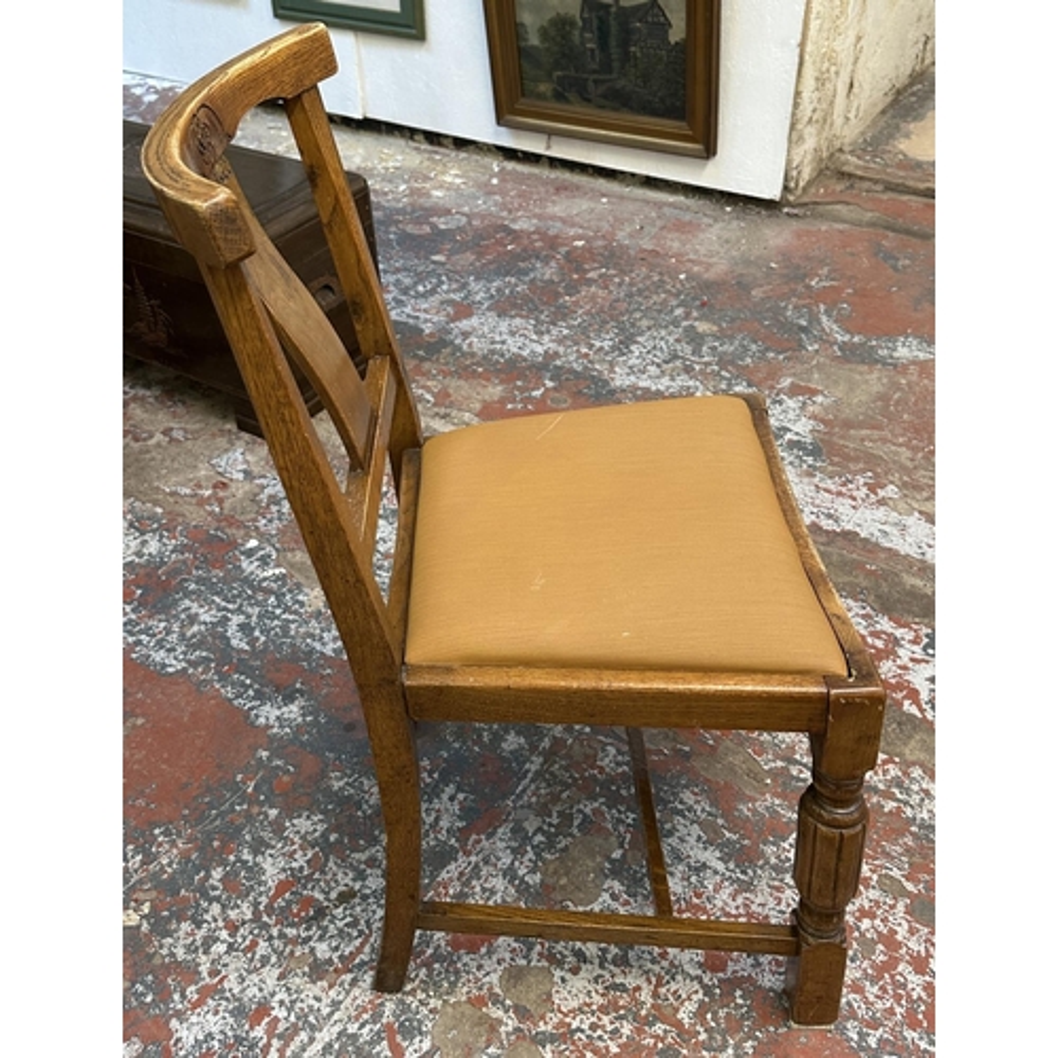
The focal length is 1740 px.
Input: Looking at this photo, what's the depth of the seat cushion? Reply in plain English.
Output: It's about 161 cm away.
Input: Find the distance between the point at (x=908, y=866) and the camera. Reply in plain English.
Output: It's 188 cm away.
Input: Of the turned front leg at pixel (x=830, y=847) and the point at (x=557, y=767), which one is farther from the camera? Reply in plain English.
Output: The point at (x=557, y=767), I'd say.
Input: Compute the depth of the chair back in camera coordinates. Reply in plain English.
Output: About 156 cm.
